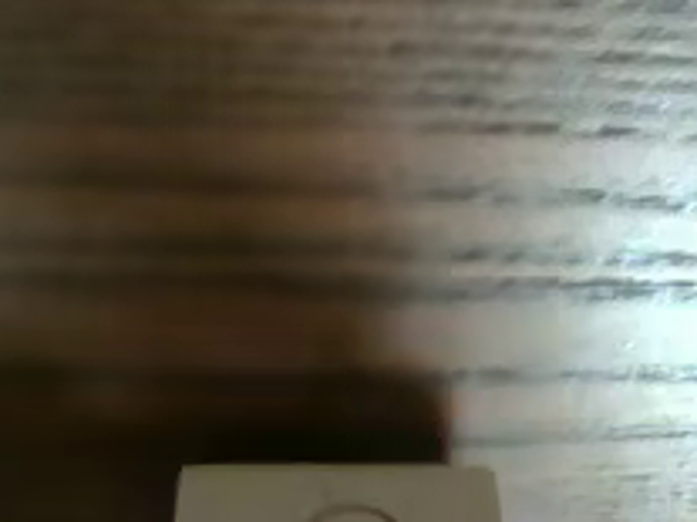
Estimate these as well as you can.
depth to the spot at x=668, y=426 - 11.5 cm.
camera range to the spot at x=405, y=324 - 10.3 cm.
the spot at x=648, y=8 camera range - 8.6 cm.
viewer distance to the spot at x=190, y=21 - 8.3 cm.
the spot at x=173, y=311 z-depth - 10.0 cm.
